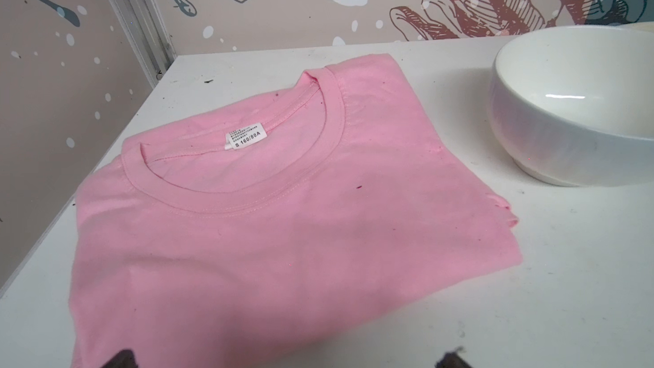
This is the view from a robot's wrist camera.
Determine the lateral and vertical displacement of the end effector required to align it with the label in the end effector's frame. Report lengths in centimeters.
Left: 3 centimeters / up: 2 centimeters
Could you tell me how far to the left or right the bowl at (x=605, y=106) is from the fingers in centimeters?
Right: 22 centimeters
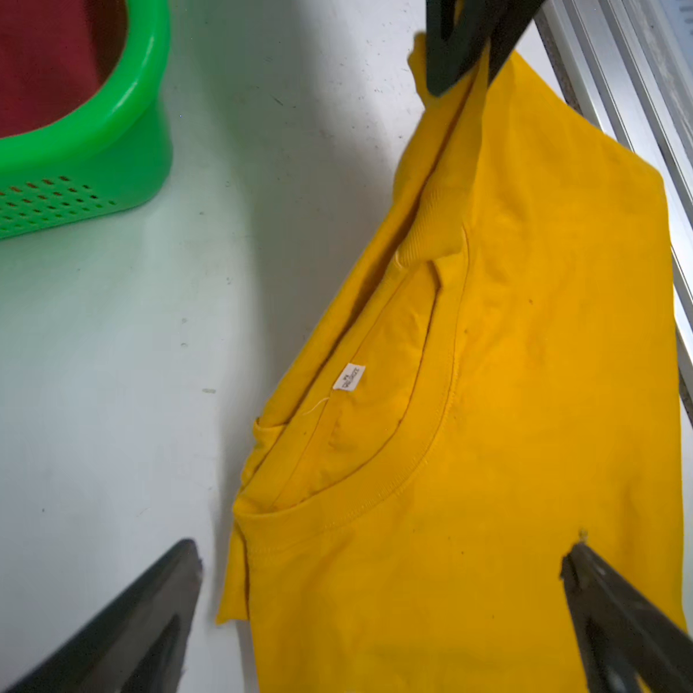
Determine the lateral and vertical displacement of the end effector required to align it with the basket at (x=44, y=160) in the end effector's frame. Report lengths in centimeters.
Left: 13 centimeters / up: 8 centimeters
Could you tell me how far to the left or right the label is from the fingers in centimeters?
Left: 2 centimeters
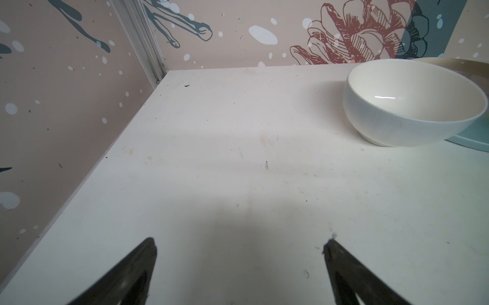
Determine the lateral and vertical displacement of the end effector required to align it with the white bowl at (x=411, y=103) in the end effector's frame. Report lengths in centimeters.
Right: 21 centimeters / up: 4 centimeters
